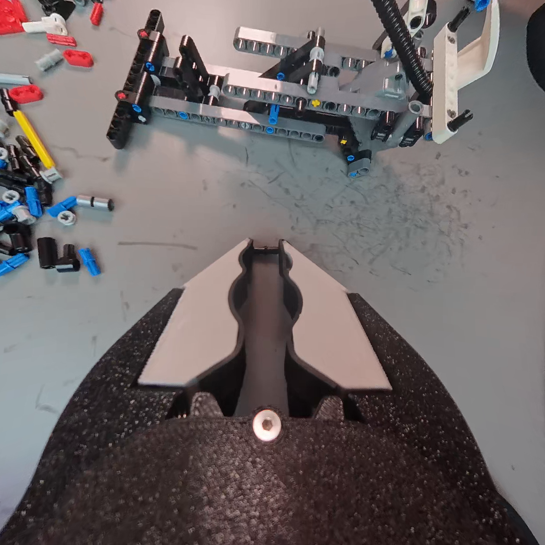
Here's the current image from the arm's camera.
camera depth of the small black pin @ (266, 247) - 152 millimeters
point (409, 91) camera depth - 149 millimeters
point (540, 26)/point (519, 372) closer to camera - point (519, 372)
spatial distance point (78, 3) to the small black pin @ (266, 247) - 210 millimeters
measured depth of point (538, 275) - 194 millimeters
